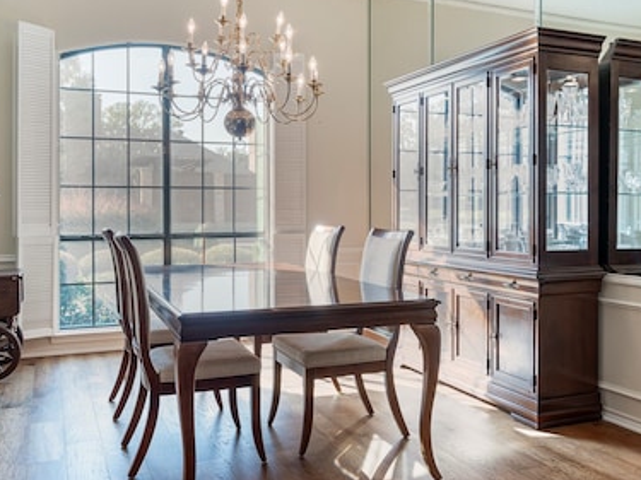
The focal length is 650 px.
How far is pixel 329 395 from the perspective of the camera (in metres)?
4.13

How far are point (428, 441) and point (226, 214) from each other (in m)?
3.39

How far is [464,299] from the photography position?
13.7 feet

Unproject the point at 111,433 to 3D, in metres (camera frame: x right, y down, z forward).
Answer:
(-1.10, 1.02, 3.40)

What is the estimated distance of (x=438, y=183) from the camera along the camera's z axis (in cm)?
451

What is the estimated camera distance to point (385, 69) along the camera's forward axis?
5.94 m

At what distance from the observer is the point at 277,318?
2.60 meters

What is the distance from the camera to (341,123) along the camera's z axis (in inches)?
239

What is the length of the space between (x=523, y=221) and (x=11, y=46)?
3995 mm

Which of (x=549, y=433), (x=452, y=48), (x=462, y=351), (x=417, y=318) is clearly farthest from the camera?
(x=452, y=48)

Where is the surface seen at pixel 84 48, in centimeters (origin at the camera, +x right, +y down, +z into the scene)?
(-189, -153, 519)

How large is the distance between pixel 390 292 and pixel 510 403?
1.22 meters

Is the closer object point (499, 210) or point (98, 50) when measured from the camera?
point (499, 210)

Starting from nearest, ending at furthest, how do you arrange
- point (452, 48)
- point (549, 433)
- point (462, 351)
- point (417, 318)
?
point (417, 318) < point (549, 433) < point (462, 351) < point (452, 48)

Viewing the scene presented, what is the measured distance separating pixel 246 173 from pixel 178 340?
3.55 m

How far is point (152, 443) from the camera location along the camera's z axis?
10.6 ft

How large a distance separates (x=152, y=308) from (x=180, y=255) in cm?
261

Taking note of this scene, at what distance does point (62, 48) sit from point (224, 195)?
5.79 ft

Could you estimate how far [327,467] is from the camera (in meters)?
2.96

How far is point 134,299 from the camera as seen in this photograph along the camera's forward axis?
2.90m

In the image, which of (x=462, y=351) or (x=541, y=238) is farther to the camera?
(x=462, y=351)

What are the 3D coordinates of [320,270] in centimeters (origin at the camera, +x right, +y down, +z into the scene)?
(0, 19, 408)

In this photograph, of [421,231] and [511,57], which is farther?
[421,231]
